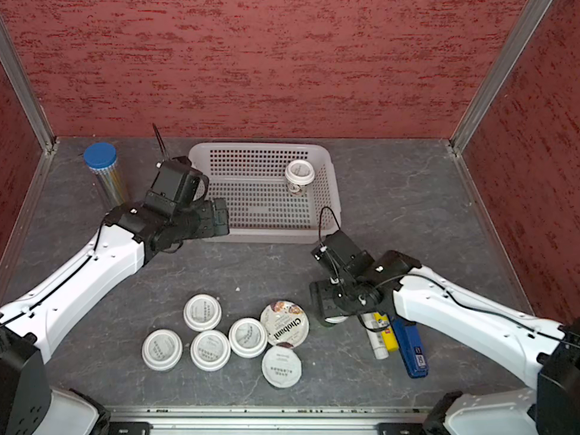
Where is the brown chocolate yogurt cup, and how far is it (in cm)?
(285, 322), 84.4 cm
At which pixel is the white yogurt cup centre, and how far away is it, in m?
(248, 337), 0.820 m
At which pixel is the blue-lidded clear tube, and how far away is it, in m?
(100, 155), 0.916 m
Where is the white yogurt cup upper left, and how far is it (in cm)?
(201, 312), 84.6 cm
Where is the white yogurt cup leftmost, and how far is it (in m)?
(162, 350), 0.801 m
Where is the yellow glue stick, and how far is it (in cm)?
(390, 342), 85.6 cm
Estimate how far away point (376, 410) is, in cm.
82.0
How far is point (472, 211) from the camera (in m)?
1.094
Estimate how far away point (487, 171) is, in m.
1.158
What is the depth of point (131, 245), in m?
0.549
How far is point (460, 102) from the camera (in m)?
1.172
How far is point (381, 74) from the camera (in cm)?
110.6
